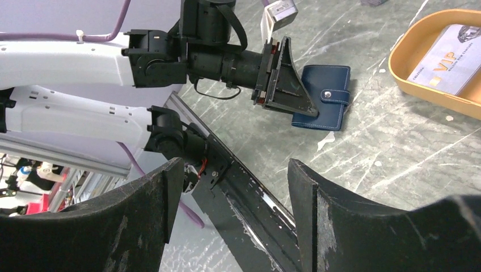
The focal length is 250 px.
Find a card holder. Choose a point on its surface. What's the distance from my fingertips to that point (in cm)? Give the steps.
Where the fingertips would meet: at (235, 165), depth ≈ 14.9 cm
Card holder: at (326, 79), depth ≈ 38.8 cm
Forward = object depth - fingertip depth = 38.8 - 14.9 = 23.9 cm
Right of the fingertips ≈ 13.5 cm
Down from the fingertips ≈ -10.7 cm
Straight-line distance = sqrt(forward^2 + right^2 + down^2) = sqrt(23.9^2 + 13.5^2 + (-10.7)^2) = 29.5 cm
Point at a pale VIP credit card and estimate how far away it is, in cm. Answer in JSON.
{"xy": [448, 66], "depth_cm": 28.6}
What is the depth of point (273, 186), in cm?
41.8
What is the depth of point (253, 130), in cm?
49.3
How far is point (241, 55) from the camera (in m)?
0.356
